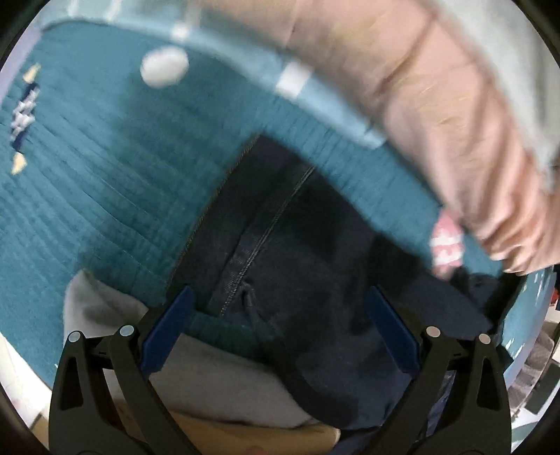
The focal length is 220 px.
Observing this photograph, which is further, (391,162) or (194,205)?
(391,162)

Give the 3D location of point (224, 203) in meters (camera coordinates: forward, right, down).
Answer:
(0.138, -0.037, -0.014)

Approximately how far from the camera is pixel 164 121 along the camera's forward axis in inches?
4.91

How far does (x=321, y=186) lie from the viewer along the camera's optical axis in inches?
5.85

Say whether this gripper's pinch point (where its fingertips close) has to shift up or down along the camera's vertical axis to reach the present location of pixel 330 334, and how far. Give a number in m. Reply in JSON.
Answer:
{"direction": "down", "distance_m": 0.054}

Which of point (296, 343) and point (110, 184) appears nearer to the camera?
point (110, 184)

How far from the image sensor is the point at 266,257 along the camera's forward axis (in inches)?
5.70

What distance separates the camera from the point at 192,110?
12.7cm

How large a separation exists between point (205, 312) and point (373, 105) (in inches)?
7.37

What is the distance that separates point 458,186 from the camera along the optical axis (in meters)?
0.12

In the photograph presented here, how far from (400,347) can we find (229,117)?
16.6cm

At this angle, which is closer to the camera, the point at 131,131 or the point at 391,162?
the point at 131,131

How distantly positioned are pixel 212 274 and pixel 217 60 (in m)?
0.16

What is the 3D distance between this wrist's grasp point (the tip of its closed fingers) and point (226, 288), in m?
0.04

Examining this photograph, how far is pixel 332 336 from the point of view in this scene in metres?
0.16

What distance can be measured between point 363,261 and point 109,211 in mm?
201

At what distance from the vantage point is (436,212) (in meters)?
0.17

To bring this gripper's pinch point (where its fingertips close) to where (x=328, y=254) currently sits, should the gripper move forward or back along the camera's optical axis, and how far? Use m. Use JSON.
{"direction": "forward", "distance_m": 0.023}

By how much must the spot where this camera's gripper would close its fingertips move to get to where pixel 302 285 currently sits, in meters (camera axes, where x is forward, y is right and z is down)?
(0.021, 0.017, 0.009)

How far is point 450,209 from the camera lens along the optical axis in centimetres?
15.7

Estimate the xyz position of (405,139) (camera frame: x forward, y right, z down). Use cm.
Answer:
(12.5, 9.0, -6.2)

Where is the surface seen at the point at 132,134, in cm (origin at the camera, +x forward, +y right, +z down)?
(11.9, -10.8, -6.6)

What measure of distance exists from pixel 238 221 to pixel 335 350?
13.1cm

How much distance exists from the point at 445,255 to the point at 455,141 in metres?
0.14

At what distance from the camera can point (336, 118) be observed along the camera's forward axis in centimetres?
14.2
